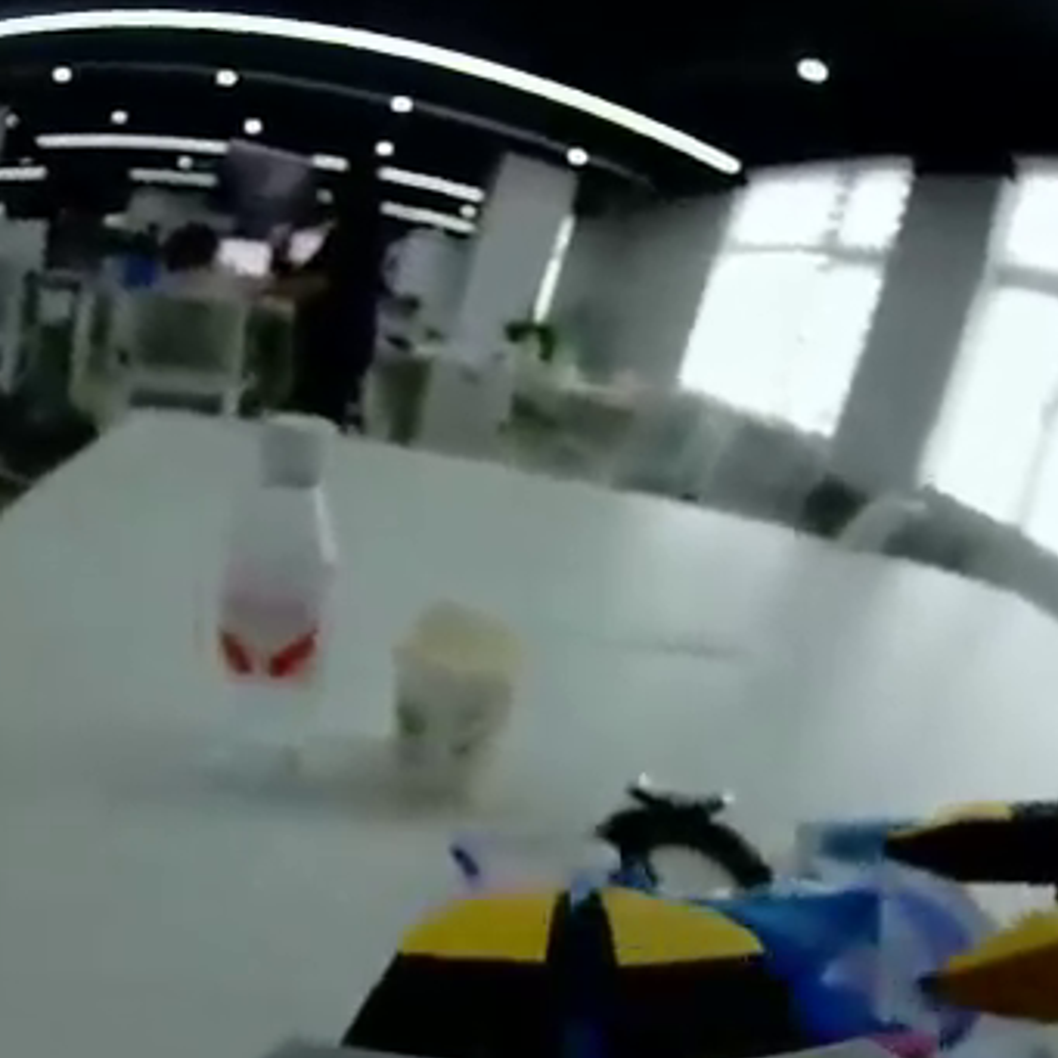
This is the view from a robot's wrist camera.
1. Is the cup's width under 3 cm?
nope
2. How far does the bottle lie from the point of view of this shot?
26.1 cm
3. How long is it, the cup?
10.0 cm
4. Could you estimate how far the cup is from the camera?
30.8 cm
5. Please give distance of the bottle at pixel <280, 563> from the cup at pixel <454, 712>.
10.7 cm
